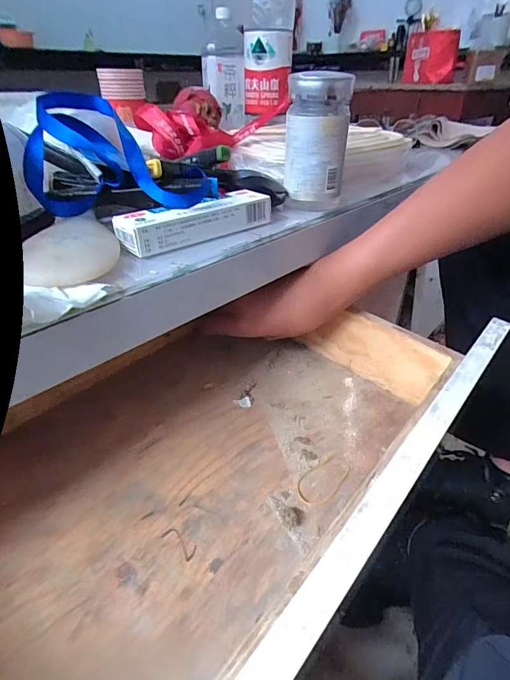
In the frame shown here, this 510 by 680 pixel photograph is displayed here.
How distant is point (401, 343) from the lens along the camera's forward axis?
0.384m

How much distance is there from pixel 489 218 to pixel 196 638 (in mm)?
353

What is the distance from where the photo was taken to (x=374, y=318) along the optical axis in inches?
15.63

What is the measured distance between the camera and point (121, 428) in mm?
364

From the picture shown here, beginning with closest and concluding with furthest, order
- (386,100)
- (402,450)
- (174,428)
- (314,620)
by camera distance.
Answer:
1. (314,620)
2. (402,450)
3. (174,428)
4. (386,100)

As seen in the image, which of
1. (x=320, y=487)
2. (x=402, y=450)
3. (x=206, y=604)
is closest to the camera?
(x=402, y=450)

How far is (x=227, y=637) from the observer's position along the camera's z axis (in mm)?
236

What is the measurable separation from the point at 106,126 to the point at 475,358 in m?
0.388

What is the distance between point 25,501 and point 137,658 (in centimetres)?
14.5

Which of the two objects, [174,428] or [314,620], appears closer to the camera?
[314,620]

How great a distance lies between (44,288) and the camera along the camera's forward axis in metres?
0.223

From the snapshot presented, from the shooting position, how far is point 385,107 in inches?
92.78

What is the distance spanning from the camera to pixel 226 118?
2.504 feet

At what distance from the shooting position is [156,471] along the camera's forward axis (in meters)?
0.326

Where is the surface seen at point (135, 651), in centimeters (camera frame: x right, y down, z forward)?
(-7.0, 18.1, 22.8)

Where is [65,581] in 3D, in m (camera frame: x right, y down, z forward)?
(-0.124, 0.158, 0.256)

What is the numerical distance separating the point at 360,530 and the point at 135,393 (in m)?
0.272

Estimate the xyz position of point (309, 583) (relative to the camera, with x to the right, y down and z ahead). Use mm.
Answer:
(23, 105, 169)

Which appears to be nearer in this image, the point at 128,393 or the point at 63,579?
the point at 63,579

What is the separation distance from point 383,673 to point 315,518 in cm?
26.7

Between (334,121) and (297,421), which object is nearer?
(334,121)

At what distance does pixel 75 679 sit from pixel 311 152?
0.402 meters

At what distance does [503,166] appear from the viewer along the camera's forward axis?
283 mm
